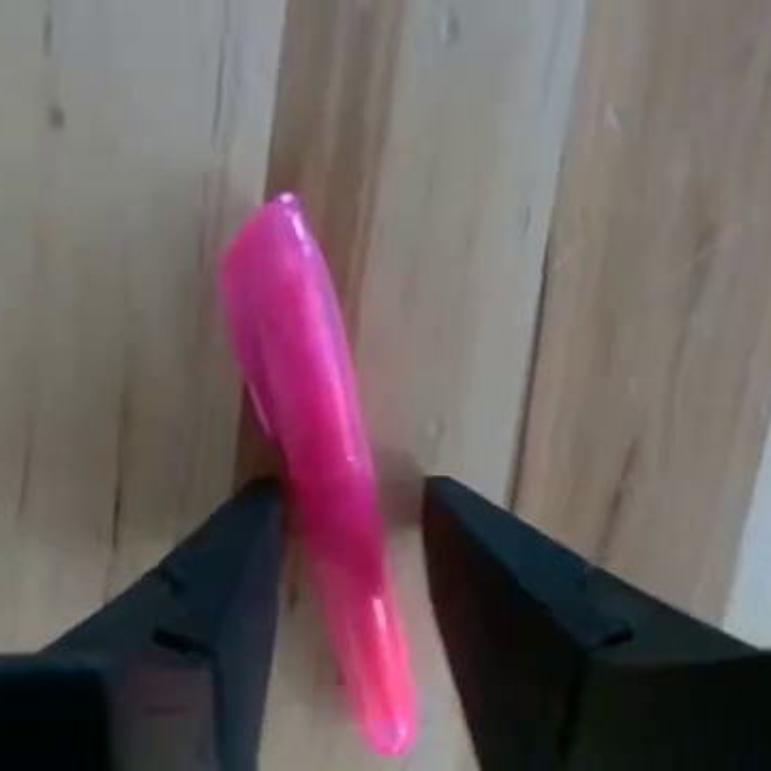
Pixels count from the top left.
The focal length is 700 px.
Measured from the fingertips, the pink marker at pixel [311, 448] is 0.9in away.
